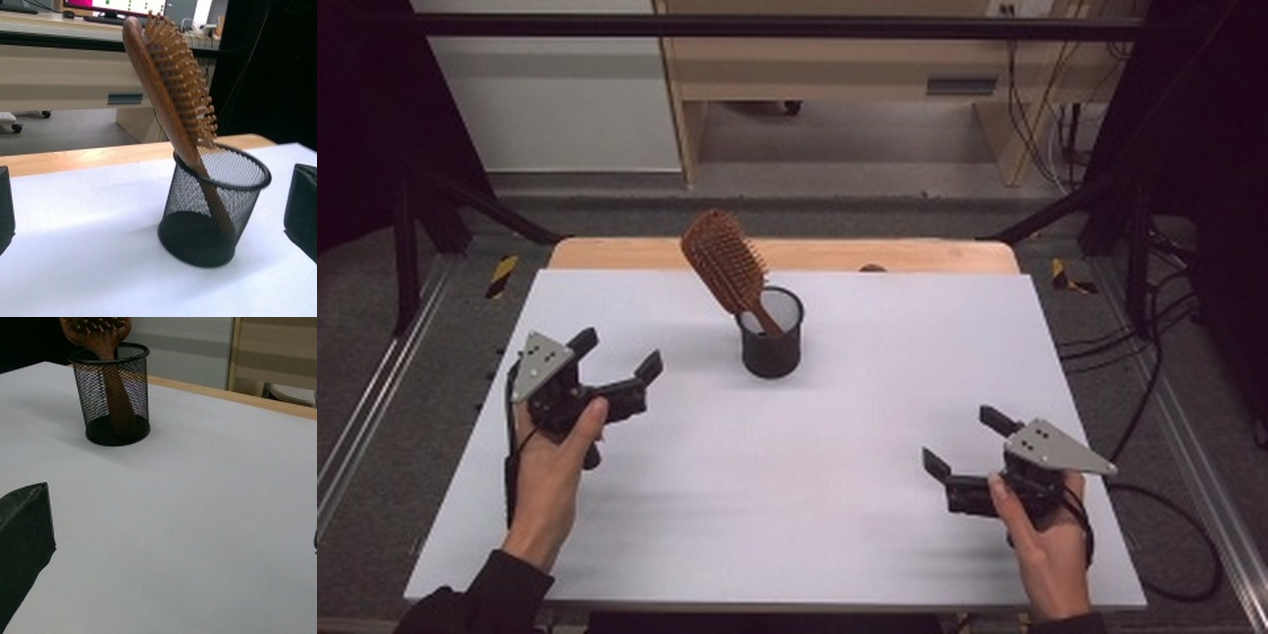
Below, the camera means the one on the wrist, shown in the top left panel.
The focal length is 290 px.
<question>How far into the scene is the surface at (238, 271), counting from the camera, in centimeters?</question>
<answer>29.2 centimeters.</answer>
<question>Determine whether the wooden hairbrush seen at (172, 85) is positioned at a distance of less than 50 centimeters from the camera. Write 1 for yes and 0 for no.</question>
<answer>1</answer>
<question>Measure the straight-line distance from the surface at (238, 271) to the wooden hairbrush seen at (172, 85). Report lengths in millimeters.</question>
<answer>195 millimeters.</answer>
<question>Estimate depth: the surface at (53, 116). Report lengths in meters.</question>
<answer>2.087 meters.</answer>
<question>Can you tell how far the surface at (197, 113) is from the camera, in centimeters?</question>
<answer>22.0 centimeters.</answer>
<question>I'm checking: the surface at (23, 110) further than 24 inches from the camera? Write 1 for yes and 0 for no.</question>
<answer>1</answer>
